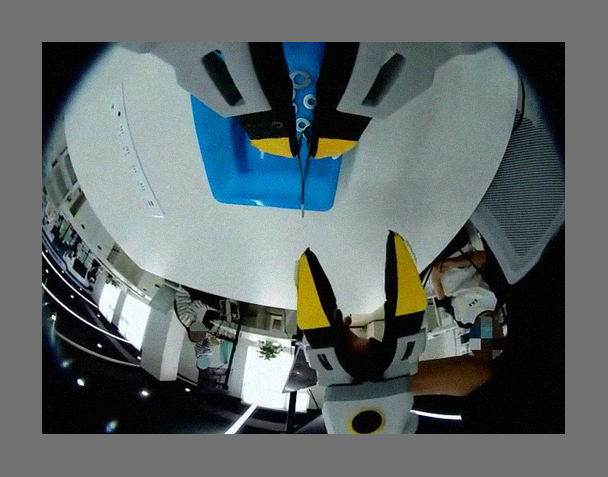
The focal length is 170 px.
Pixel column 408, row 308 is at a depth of 78 millimetres.
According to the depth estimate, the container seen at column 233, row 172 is 178 millimetres from the camera.
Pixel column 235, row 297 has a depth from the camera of 599 millimetres.
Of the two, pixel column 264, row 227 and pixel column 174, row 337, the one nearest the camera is pixel column 264, row 227.
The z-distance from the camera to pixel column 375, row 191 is 196 millimetres.
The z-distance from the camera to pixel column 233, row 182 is 176 millimetres.
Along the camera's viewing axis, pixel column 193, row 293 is 1592 millimetres out.
